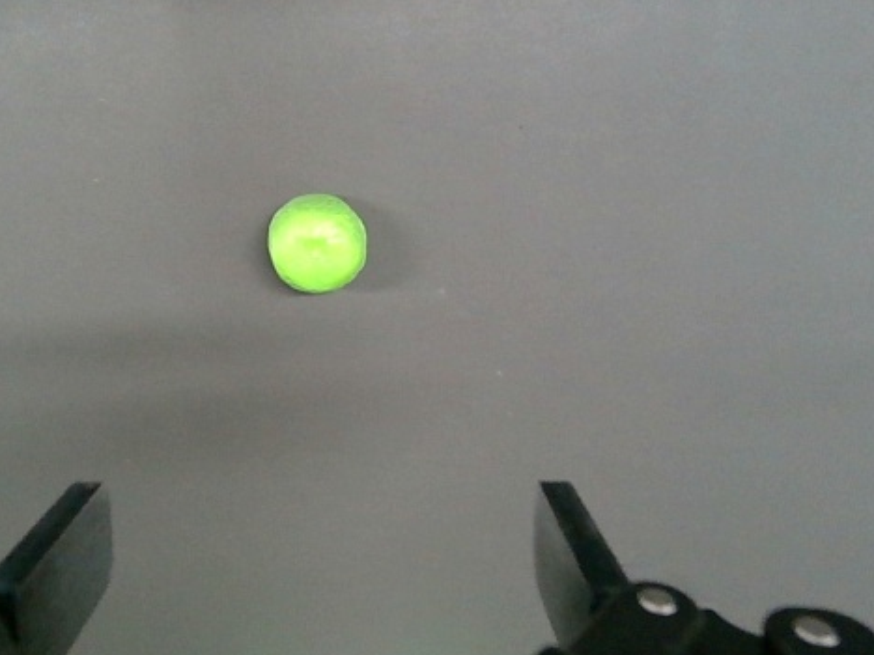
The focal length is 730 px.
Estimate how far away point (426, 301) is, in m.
0.600
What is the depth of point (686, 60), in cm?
56.6
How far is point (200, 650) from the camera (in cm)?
66.0
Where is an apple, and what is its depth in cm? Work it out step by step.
Location: (314, 245)
Opposite edges: (267, 244), (366, 244)
Size in pixels = 366 - 267 = 99 px
Physical size: about 7.3 cm
Distance from the camera = focal length * physical size / size in pixels = 730 * 7.3 / 99 = 53.8 cm
